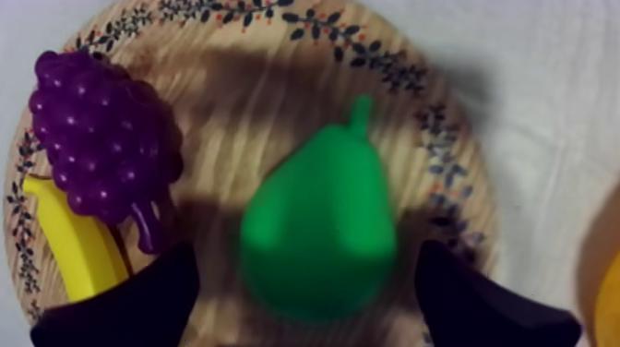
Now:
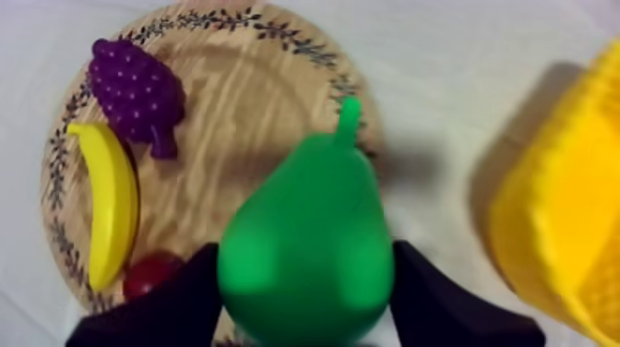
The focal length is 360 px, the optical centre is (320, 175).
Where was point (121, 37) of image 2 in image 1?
[79, 42]
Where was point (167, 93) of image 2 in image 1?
[150, 148]
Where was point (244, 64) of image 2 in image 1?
[272, 79]
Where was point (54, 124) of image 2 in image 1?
[9, 174]
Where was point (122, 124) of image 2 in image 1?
[84, 206]
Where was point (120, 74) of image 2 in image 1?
[73, 122]
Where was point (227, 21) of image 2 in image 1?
[238, 9]
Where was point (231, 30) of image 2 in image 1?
[245, 24]
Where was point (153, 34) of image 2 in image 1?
[124, 34]
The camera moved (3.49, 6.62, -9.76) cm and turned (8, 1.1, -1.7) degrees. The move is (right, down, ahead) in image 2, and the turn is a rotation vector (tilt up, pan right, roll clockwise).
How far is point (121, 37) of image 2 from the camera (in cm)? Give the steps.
Match in image 1: (79, 42)
Lens distortion: too large to triangulate
Depth ≈ 27.7 cm
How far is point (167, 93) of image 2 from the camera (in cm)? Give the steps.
Match in image 1: (150, 148)
Lens distortion: too large to triangulate
Depth ≈ 24.3 cm
